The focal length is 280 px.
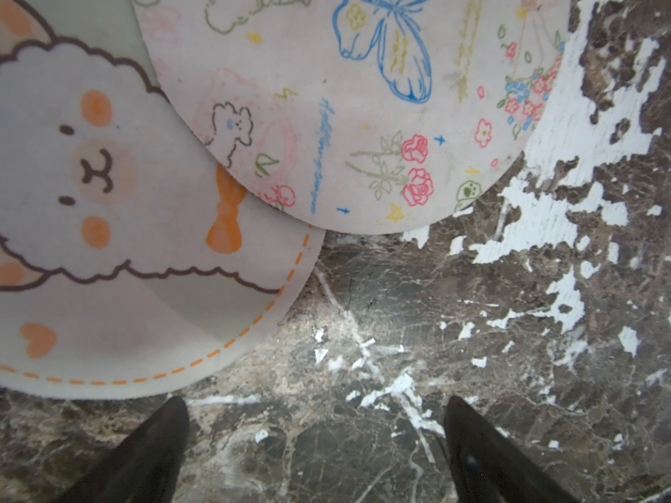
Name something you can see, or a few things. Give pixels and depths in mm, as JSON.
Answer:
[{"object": "floral butterfly coaster", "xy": [357, 108], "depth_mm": 116}, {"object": "sheep-face coaster", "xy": [73, 218], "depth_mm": 96}]

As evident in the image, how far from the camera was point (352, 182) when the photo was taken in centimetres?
12.2

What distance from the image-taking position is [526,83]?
0.138 metres

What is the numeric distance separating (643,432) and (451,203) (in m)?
0.253

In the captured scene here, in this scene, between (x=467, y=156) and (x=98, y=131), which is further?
(x=467, y=156)

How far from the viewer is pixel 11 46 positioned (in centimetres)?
8.2

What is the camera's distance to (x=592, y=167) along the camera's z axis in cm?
16.3

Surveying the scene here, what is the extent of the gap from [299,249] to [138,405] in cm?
9.7

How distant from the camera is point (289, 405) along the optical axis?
141mm

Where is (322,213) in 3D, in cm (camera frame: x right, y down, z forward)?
(-0.6, -1.5, 12.1)

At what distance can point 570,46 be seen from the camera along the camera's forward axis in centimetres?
14.4

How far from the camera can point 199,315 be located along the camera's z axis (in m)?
0.117

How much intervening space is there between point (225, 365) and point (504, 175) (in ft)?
0.527

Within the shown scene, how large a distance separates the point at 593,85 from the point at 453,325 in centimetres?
13.5

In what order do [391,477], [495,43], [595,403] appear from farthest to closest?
[595,403]
[391,477]
[495,43]

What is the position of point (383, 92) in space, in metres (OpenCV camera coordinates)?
(0.020, -0.062, 0.118)

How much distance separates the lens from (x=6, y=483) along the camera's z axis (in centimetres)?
11.1

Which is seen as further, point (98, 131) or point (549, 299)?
point (549, 299)
